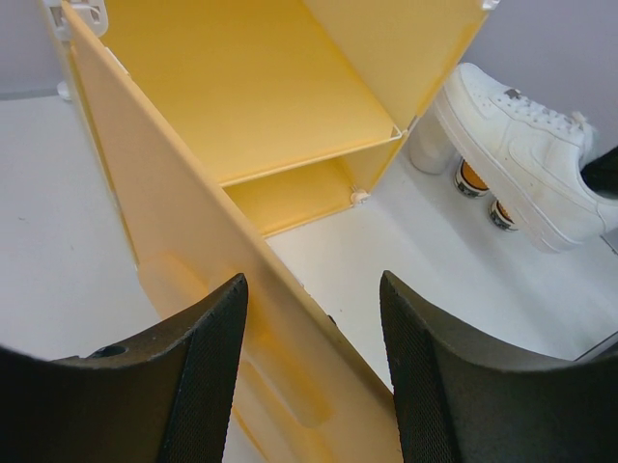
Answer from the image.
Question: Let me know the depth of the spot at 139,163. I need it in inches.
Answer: ~8.0 inches.

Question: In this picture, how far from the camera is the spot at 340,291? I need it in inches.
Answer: ~21.1 inches.

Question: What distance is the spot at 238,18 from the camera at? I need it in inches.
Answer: ~19.8 inches.

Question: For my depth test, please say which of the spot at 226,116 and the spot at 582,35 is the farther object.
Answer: The spot at 582,35.

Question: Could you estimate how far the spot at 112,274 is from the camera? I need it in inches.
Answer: ~18.7 inches.

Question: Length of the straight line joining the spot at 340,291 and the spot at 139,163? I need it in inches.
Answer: ~14.9 inches.

